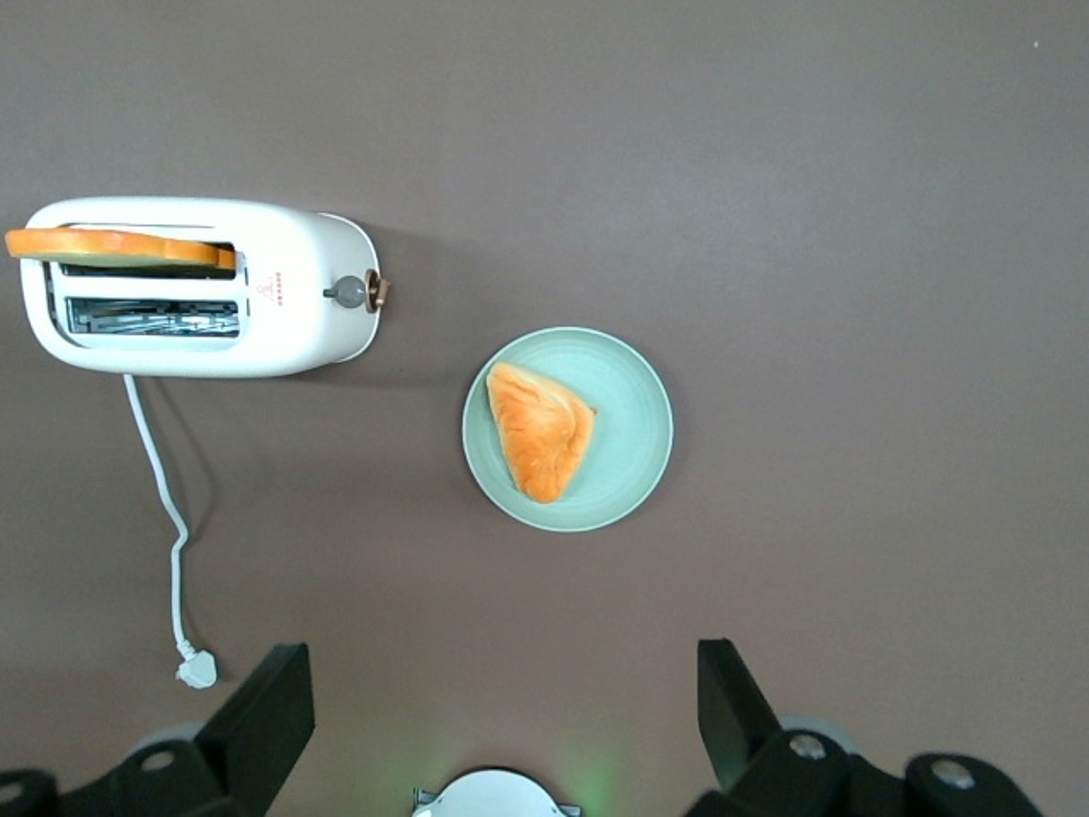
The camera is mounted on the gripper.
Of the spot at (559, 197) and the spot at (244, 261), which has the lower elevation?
spot at (559, 197)

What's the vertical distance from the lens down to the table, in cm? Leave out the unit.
62.7

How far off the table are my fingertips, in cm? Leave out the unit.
48.5

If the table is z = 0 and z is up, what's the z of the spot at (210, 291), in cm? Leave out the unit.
15.5

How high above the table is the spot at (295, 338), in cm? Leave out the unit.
15.7

